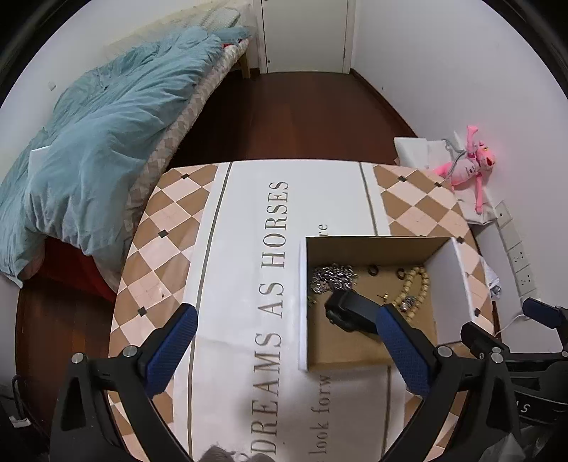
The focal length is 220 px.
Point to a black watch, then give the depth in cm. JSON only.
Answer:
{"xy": [350, 311], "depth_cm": 19.1}

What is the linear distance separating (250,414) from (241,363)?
62 millimetres

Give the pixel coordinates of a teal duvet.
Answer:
(99,142)

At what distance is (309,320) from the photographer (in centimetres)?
23.1

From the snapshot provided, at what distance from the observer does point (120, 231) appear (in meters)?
0.29

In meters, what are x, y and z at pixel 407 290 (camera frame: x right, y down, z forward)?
(0.150, 0.060, 0.233)

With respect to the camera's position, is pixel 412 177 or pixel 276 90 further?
pixel 276 90

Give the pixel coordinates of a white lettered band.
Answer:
(249, 249)

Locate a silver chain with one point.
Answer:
(332, 277)

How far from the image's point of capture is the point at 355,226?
291mm

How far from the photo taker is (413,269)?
24.6 centimetres

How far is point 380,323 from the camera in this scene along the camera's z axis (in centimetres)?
10.6

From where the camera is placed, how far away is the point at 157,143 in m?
0.42

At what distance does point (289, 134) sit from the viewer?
3.759ft

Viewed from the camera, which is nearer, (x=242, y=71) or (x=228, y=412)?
(x=228, y=412)

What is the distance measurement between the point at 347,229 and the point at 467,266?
212 millimetres

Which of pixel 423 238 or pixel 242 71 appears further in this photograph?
pixel 242 71

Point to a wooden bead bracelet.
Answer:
(414, 288)

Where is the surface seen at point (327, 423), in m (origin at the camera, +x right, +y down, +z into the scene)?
(0.046, 0.197, 0.172)

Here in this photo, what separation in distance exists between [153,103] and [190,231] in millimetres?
358

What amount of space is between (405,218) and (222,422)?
36.6 centimetres

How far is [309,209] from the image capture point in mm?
307

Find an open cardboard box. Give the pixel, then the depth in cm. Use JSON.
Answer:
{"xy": [304, 302], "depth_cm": 17.3}
